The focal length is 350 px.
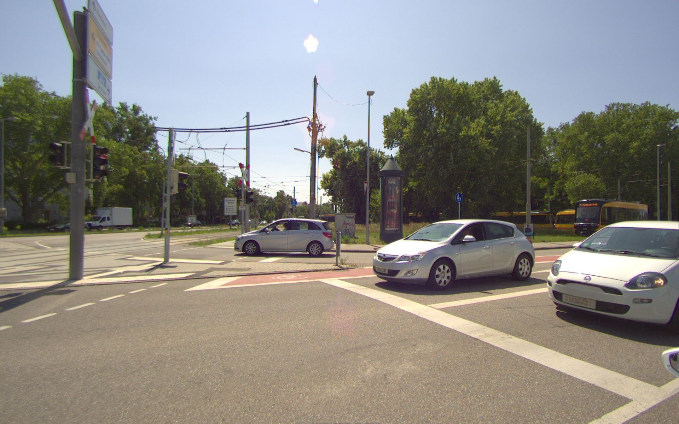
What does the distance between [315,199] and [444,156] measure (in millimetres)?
19573

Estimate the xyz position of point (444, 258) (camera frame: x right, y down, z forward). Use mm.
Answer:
(2150, 891, 7303)

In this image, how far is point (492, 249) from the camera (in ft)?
26.4

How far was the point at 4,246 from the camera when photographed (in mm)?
16800

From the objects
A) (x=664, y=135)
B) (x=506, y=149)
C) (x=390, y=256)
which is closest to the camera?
(x=390, y=256)

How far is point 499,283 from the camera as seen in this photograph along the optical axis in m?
7.76

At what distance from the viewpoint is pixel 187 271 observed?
9.31m

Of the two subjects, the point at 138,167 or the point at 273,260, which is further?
the point at 138,167

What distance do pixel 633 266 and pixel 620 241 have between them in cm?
213

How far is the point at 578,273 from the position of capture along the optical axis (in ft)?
16.7

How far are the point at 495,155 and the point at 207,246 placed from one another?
32.6 meters

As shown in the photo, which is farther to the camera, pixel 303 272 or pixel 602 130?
pixel 602 130

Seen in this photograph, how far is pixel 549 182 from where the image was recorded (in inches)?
3129

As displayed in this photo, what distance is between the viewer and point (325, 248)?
14.5 metres

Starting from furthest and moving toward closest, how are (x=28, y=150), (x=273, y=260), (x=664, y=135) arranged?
(x=664, y=135) > (x=28, y=150) > (x=273, y=260)

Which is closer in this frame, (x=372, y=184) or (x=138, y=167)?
(x=372, y=184)

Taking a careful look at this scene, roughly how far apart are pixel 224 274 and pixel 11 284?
4.32 meters

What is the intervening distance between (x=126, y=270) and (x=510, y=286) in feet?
31.4

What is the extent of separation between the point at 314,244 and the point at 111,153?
50.1 m

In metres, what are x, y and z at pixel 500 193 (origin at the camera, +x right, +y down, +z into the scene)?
(21.01, -2.72, 46.31)

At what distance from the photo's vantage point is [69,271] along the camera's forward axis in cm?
820

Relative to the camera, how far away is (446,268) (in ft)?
24.3

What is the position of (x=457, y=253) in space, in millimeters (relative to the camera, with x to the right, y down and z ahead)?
(2494, 801, 7542)
